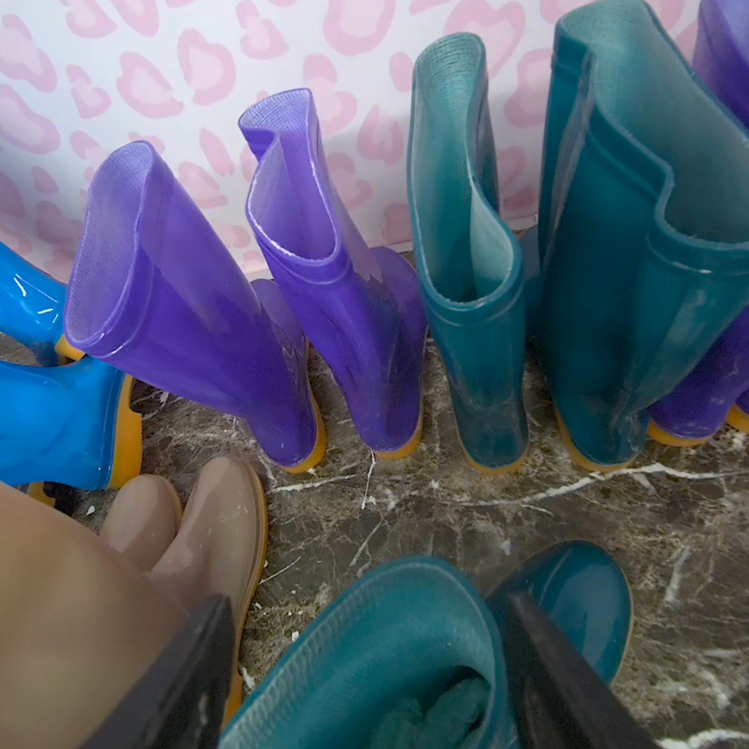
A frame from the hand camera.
As for the purple rain boot at <348, 287> and the glossy dark teal rubber boot at <484, 339>, the farther away is the purple rain boot.
A ruler laid along the glossy dark teal rubber boot at <484, 339> would read about 11.2 in.
The glossy dark teal rubber boot at <484, 339> is roughly 1.5 in across.
